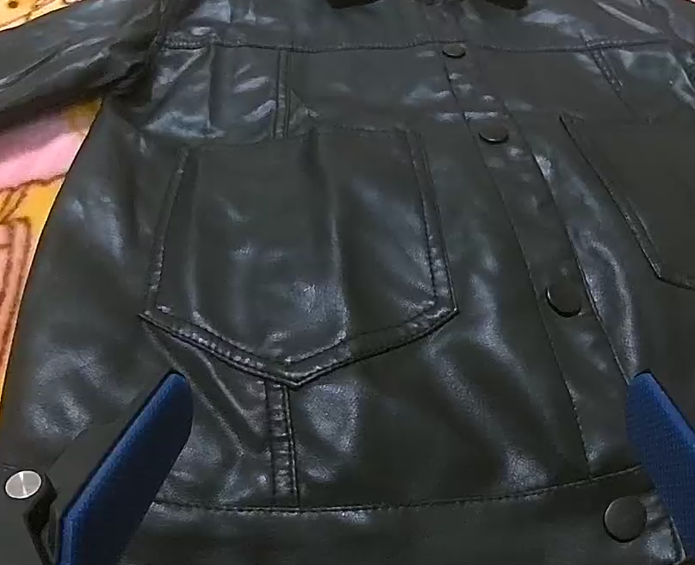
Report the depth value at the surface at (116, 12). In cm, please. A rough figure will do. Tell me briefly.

34 centimetres or so.

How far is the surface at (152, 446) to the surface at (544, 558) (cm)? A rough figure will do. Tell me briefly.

I'd say 13 centimetres.

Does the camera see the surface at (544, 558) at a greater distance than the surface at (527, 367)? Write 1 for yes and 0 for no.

0

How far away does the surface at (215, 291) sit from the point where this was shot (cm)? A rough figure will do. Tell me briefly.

It's roughly 21 centimetres from the lens.

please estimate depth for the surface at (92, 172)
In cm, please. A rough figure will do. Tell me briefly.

The surface at (92, 172) sits about 24 centimetres away.

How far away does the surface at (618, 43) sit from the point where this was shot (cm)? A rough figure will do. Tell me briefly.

36 centimetres.

